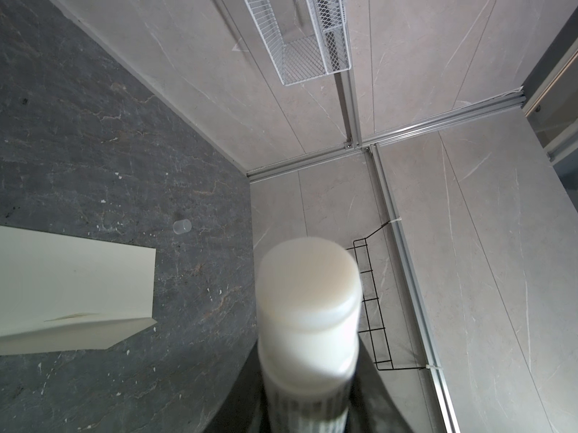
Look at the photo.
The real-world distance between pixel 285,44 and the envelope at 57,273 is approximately 50.2 cm.
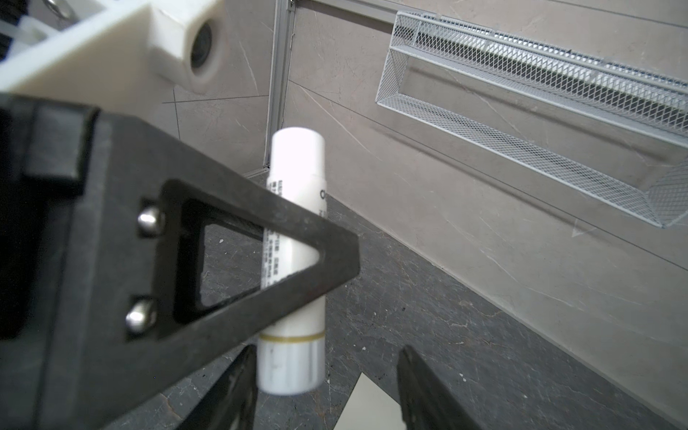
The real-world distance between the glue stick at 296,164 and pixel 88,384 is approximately 7.6 cm.
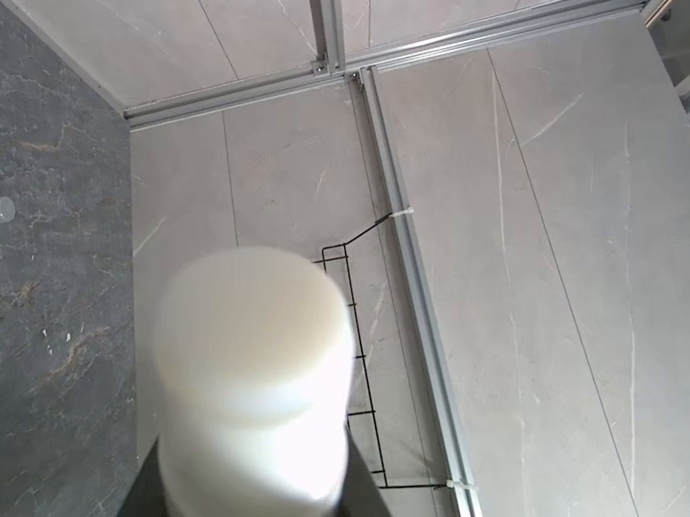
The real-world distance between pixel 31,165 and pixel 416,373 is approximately 62.1 cm.
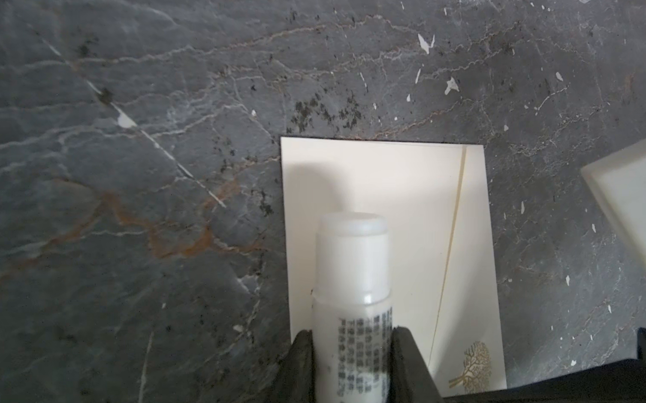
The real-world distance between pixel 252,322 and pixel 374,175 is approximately 6.9 cm.
